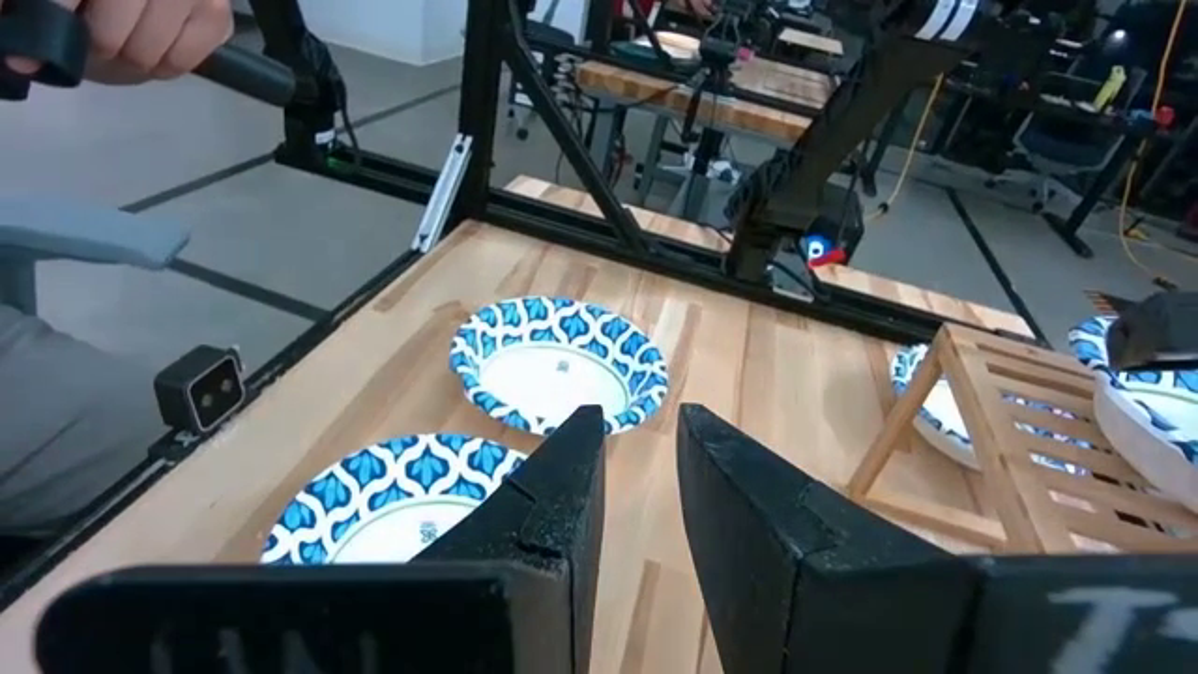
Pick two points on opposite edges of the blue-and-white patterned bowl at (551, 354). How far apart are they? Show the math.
True span ≈ 18.3 cm
Opposite edges: (450, 365), (665, 365)
Apparent span = 665 - 450 = 215 px
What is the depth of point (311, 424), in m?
0.46
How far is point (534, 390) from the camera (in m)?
0.54
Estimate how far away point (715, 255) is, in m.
0.80
